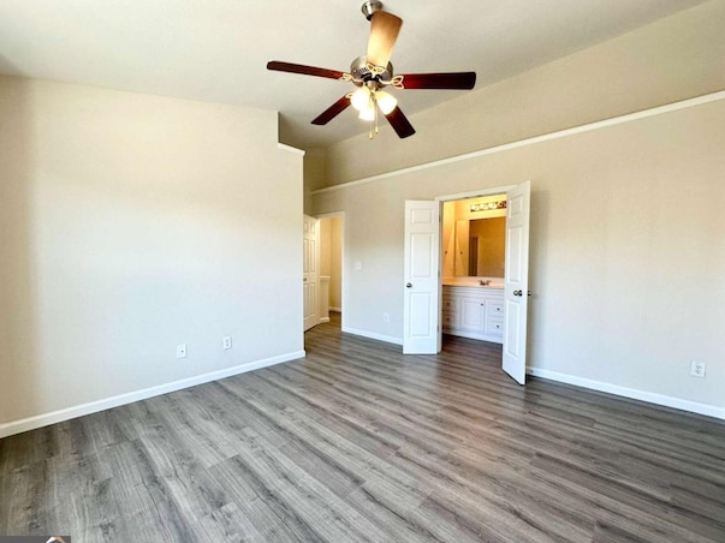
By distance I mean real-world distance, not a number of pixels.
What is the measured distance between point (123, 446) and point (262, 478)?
120 cm

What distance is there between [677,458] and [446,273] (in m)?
4.24

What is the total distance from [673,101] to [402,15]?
2.57 meters

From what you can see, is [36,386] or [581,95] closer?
[36,386]

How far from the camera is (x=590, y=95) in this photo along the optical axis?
328 cm

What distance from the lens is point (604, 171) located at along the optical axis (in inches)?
123

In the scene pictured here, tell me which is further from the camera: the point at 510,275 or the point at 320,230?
the point at 320,230

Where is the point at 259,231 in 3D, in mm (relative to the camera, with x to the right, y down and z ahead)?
(-1260, -489, 3924)

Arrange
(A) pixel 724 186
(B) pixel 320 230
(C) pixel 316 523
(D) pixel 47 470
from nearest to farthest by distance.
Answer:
(C) pixel 316 523
(D) pixel 47 470
(A) pixel 724 186
(B) pixel 320 230

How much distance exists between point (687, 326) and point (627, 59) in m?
2.57

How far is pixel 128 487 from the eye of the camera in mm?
1931

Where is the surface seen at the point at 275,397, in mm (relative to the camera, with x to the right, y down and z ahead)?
(-852, 1246, 3140)

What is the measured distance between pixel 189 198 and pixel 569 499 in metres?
3.99

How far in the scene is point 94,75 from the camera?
2816mm

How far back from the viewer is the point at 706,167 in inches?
103

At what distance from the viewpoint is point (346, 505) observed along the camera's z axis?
5.75 feet

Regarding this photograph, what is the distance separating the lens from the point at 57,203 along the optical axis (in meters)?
2.76

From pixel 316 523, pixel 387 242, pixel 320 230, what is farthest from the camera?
pixel 320 230

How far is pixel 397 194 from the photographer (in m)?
4.98

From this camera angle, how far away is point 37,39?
2.37m

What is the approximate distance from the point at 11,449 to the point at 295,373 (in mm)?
2270

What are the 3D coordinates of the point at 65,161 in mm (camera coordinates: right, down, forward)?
(-2551, -943, 2805)

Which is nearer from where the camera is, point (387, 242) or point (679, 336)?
point (679, 336)
